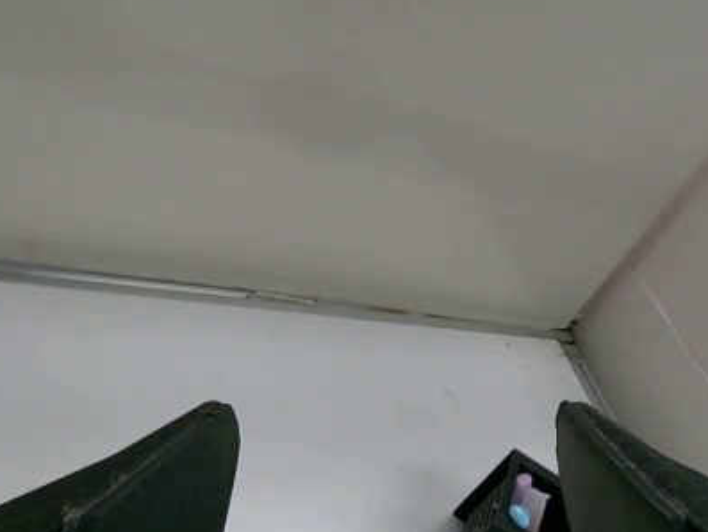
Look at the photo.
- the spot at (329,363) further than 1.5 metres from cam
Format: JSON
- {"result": false}
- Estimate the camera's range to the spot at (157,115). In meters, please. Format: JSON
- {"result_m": 0.701}
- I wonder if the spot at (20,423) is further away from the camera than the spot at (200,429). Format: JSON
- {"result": true}
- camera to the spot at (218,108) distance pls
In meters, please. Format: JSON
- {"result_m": 0.713}
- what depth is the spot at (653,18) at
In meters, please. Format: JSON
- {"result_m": 0.764}
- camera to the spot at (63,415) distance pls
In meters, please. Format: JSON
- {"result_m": 0.665}
